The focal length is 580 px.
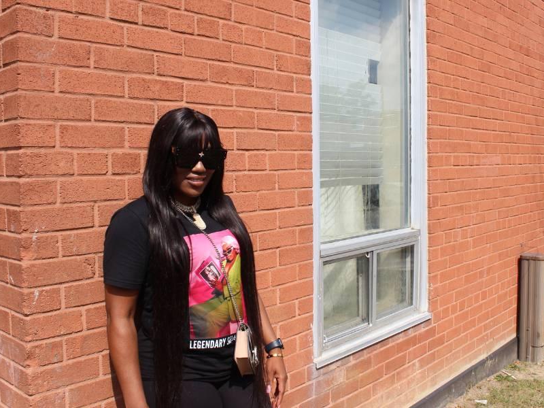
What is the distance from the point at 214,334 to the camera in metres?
2.17

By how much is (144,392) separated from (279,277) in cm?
113

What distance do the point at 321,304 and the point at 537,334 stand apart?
3137mm

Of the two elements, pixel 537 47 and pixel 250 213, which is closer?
pixel 250 213

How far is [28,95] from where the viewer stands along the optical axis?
2.06m

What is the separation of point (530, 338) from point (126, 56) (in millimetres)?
4770

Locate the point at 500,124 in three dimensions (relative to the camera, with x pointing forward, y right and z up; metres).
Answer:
(5.20, 2.07, 0.72)

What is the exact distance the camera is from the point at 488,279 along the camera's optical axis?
16.6 feet

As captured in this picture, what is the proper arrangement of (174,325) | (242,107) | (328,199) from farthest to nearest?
(328,199)
(242,107)
(174,325)

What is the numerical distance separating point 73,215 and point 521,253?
4.74m

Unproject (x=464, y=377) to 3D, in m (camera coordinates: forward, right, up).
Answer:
(4.64, 1.55, -1.39)

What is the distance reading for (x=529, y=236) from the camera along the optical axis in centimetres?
587

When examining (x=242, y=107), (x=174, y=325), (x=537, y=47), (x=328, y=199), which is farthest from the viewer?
(x=537, y=47)

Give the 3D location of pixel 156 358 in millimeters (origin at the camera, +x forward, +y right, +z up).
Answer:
(2067, -411, -546)

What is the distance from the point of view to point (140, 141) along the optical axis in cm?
239

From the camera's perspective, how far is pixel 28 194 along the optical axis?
206 centimetres

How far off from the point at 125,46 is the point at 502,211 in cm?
405

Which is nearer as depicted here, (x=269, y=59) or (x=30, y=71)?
(x=30, y=71)

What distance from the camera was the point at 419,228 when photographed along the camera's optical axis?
4176mm

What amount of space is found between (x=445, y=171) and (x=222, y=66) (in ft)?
7.51

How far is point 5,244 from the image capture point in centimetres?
216

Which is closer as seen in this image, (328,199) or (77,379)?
(77,379)

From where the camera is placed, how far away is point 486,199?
16.3 feet
